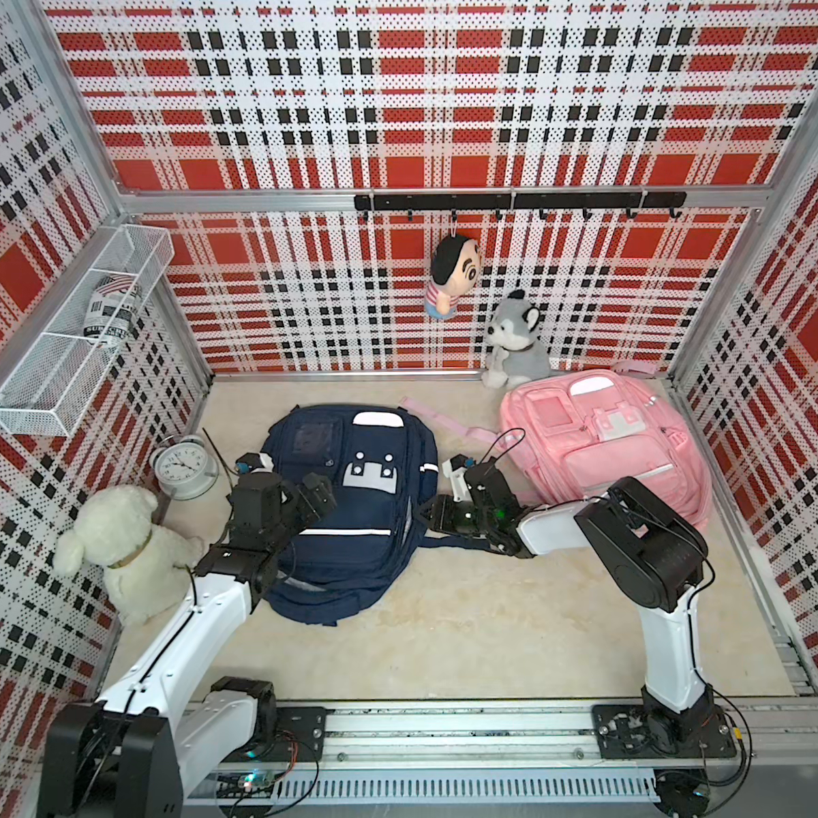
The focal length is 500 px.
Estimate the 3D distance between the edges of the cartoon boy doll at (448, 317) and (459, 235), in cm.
15.5
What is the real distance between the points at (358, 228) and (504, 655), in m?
0.827
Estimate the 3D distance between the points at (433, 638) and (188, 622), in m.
0.452
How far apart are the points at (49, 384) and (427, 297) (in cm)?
65.4
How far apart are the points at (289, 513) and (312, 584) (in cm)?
16.1
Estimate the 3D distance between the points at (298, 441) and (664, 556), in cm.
75.1
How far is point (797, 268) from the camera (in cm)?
88.5
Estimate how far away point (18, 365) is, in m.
0.660
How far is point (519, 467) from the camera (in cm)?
101.3
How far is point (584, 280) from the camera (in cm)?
109.1
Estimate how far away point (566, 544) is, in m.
0.668
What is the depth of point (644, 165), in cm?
89.1
